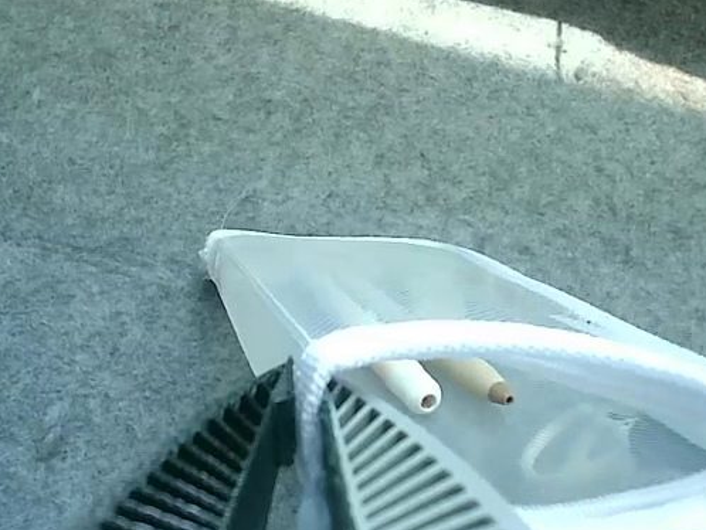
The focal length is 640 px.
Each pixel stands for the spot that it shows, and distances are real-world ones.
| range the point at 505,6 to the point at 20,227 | 31 centimetres |
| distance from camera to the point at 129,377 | 31 centimetres |
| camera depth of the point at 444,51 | 39 centimetres |
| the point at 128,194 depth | 34 centimetres |
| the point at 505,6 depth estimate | 41 centimetres |
